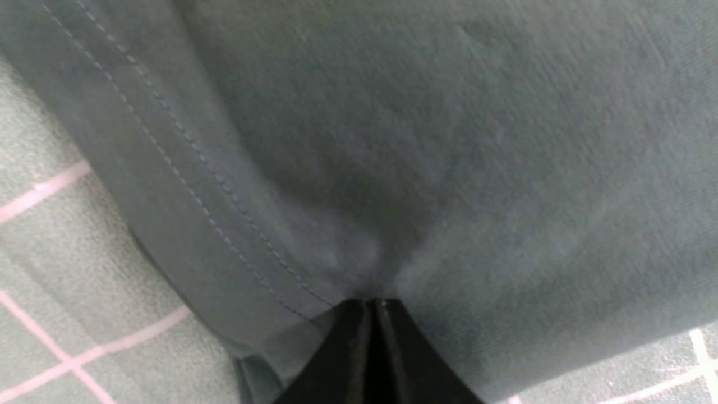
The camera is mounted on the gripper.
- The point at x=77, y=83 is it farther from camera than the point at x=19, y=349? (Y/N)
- N
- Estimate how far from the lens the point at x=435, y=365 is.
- 8.5 cm
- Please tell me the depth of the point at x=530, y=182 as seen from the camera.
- 10.0 cm
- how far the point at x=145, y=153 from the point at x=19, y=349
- 6.5 cm
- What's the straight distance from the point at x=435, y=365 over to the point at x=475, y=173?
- 3.7 cm
